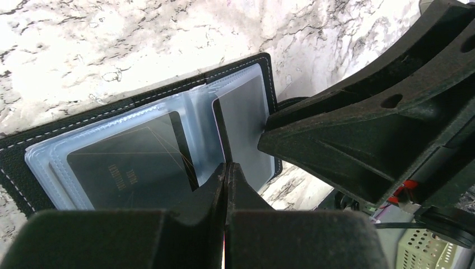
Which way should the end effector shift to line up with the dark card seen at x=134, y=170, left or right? Left
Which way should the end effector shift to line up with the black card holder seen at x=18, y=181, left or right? Left
